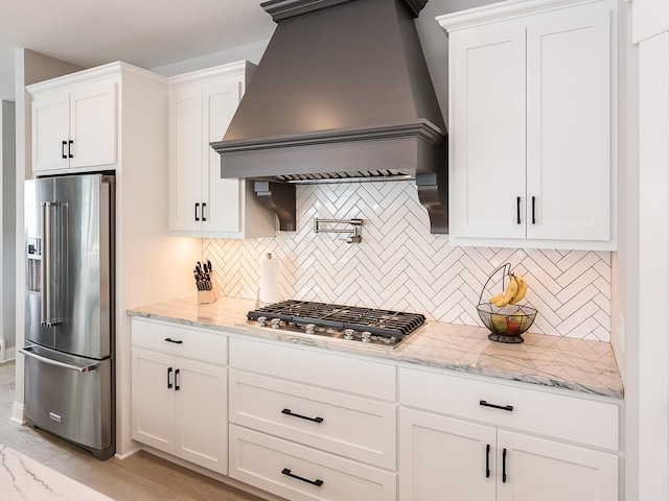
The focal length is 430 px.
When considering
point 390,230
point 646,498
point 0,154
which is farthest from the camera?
point 0,154

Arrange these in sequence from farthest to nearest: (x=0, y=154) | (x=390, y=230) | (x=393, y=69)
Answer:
(x=0, y=154)
(x=390, y=230)
(x=393, y=69)

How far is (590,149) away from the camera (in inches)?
69.7

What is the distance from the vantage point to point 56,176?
10.1 ft

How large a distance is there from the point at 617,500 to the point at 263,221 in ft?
7.38

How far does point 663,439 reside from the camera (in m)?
1.15

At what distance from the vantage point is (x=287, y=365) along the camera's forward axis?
2.15 metres

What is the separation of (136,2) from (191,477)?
280 cm

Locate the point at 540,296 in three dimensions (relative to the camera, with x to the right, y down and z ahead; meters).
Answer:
(1.04, 0.23, 2.19)

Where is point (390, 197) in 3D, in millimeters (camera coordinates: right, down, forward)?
(329, -311, 2555)

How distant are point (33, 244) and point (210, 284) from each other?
49.2 inches

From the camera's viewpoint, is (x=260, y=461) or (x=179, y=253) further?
(x=179, y=253)

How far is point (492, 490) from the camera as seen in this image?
5.57 feet

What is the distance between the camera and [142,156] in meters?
2.82

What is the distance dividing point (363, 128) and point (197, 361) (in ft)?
5.21

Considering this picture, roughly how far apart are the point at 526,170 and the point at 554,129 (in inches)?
7.7

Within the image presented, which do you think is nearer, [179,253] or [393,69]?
[393,69]

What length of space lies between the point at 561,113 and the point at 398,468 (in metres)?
1.67

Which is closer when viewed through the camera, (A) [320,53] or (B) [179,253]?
(A) [320,53]

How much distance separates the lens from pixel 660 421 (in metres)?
1.16

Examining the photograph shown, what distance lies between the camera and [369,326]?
6.91ft

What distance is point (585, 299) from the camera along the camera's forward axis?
2090mm

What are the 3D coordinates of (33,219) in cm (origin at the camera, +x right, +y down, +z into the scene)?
(-207, -21, 298)
